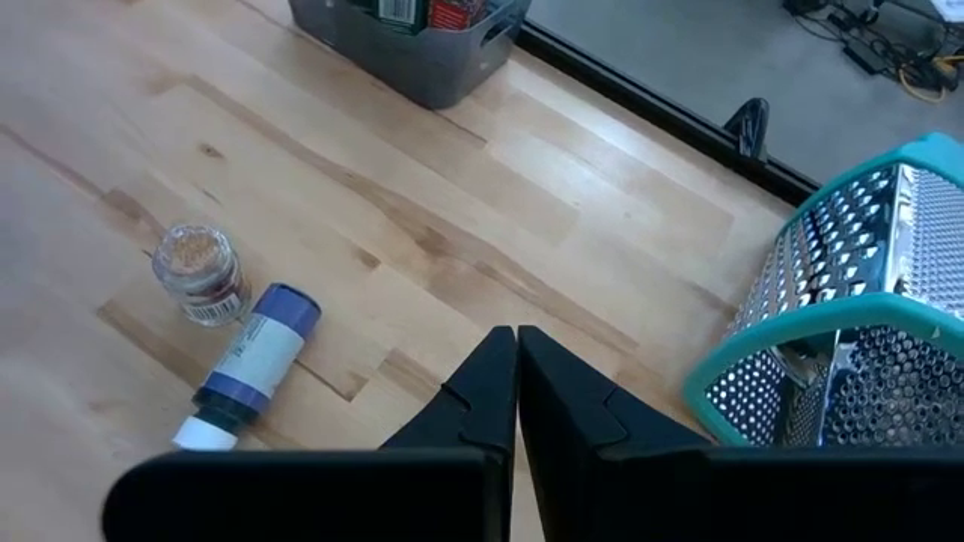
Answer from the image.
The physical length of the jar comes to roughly 6 cm.
